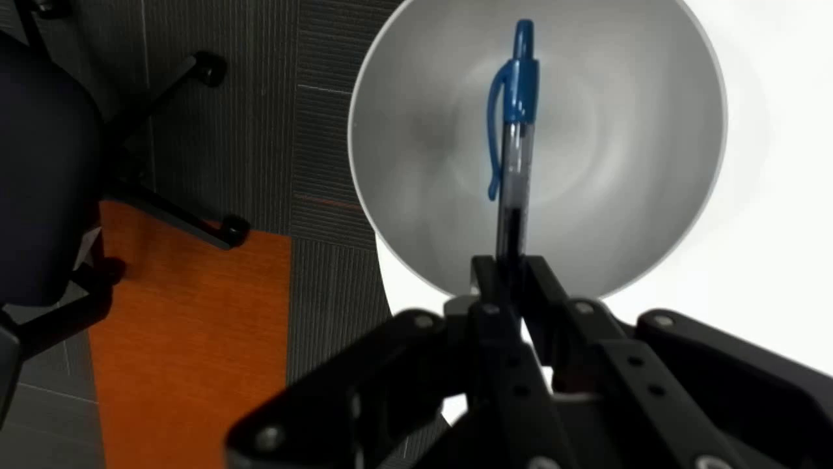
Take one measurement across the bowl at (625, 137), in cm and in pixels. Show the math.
Physical span ≈ 17.0 cm
Edge pixels: (348, 148), (723, 148)
Apparent span = 723 − 348 = 375 px
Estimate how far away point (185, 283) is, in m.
1.244
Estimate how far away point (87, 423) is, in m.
1.514
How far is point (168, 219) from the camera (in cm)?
102.4
